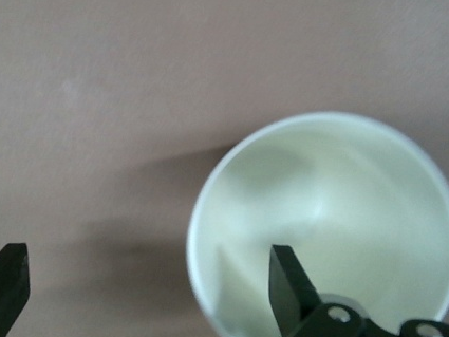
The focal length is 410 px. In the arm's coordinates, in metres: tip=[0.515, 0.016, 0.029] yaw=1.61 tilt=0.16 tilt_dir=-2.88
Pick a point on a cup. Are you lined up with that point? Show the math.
Cup: pixel (334, 186)
Where the gripper would land: (156, 244)
Error right in the image ≈ 0.084 m
Error up in the image ≈ 0.028 m
Image right, in the arm's axes = (cos(yaw), sin(yaw)) = (cos(1.61), sin(1.61)) = (-0.039, 0.999)
Image up, in the arm's axes = (-sin(yaw), cos(yaw)) = (-0.999, -0.039)
Move = error right × image right + error up × image up = 0.084 × (-0.039, 0.999) + 0.028 × (-0.999, -0.039) = (-0.031, 0.083) m
New position = tip + move = (0.515, 0.016) + (-0.031, 0.083) = (0.484, 0.099) m
Length of the move = √((-0.031)² + 0.083²) = 0.089 m
Lined up (within 0.02 m)? 0.089 ≥ 0.02, so no
